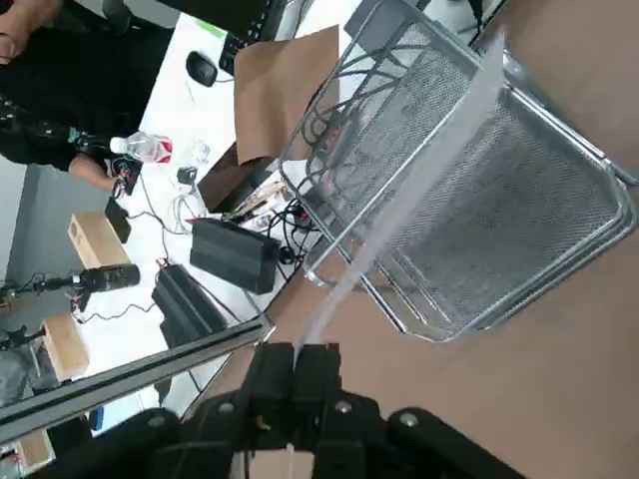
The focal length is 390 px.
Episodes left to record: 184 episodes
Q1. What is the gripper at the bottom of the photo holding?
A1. It is holding a long, thin, translucent whitish strip.

Q2. what depth is point <113, 115> at
Use centimetres. Return JSON.
A2. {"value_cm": 150}

Q3. Compute the norm of the vector from the white desk at pixel <191, 125> to point <153, 180>. Use centimetres. Return JSON.
A3. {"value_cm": 24}

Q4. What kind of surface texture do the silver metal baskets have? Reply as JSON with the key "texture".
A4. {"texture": "fine wire mesh"}

Q5. The white desk at pixel <191, 125> is how far from the camera? Use centimetres. Return JSON.
A5. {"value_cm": 99}

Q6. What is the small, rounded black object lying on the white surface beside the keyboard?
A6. A computer mouse

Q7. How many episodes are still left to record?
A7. There are 184 episodes left to record.

